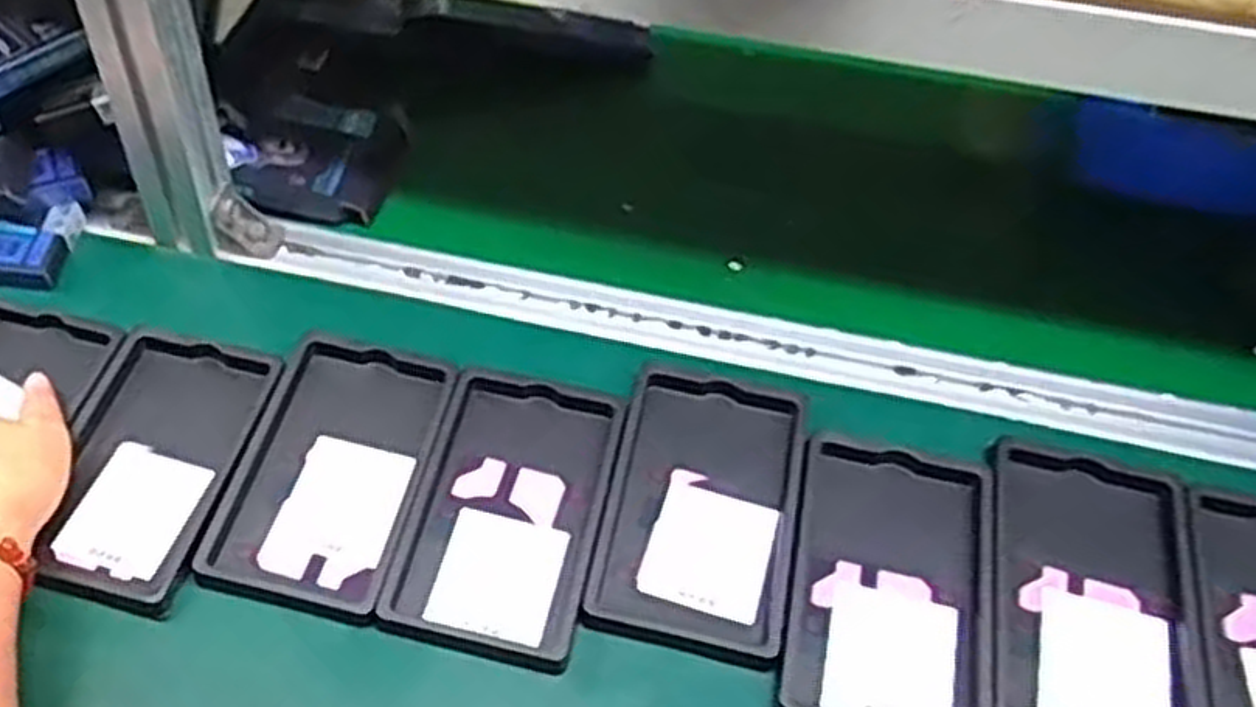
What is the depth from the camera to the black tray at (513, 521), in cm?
55.8
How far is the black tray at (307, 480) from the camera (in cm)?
56.9
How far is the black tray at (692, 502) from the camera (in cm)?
55.9
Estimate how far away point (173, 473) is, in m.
0.564
